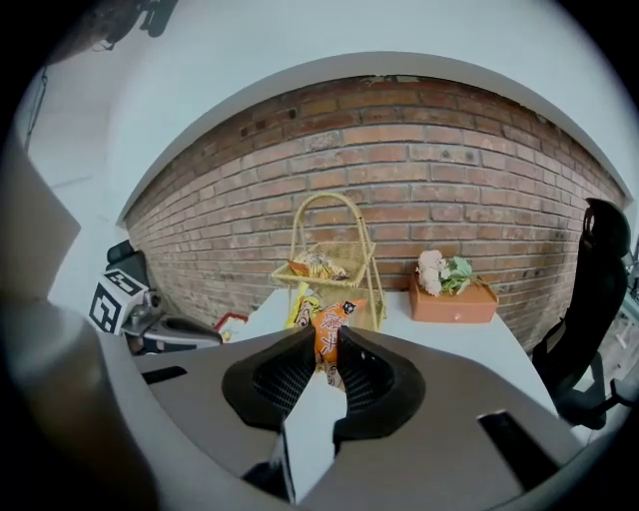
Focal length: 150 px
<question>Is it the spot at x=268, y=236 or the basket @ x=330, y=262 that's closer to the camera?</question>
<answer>the basket @ x=330, y=262</answer>
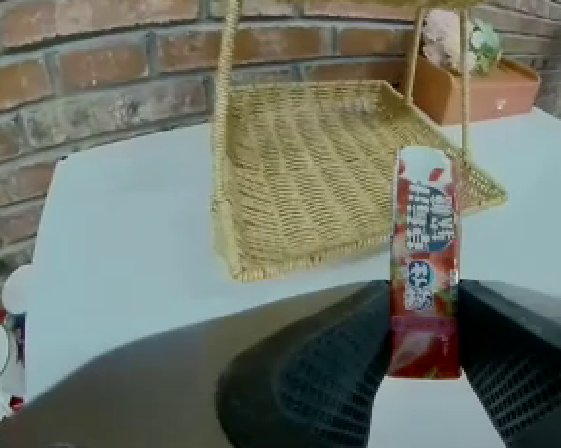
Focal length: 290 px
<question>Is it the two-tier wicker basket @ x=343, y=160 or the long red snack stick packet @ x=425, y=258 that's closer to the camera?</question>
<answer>the long red snack stick packet</answer>
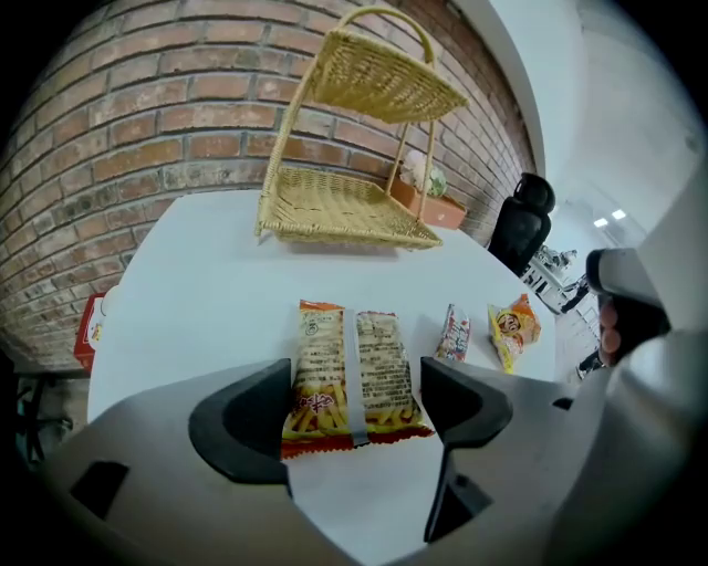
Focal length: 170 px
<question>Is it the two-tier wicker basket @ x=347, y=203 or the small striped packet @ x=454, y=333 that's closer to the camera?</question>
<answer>the small striped packet</answer>
